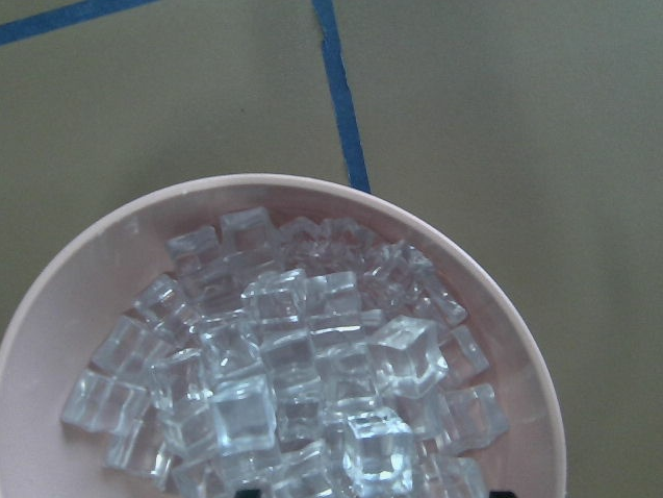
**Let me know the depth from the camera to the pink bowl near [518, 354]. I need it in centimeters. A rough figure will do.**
17 cm

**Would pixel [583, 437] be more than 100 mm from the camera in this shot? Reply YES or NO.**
YES

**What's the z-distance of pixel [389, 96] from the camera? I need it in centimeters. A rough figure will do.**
24 cm

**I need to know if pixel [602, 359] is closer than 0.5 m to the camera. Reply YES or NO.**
YES

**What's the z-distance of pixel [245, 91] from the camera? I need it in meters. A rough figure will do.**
0.25 m

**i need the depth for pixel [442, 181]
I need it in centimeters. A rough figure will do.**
25 cm

